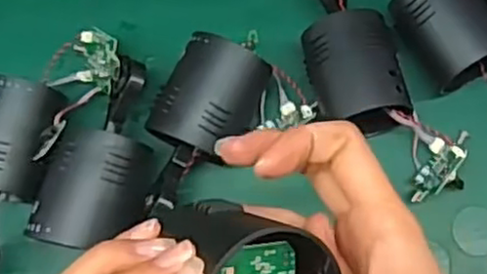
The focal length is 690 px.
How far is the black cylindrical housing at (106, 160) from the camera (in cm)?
40.8
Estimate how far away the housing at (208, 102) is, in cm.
41.9
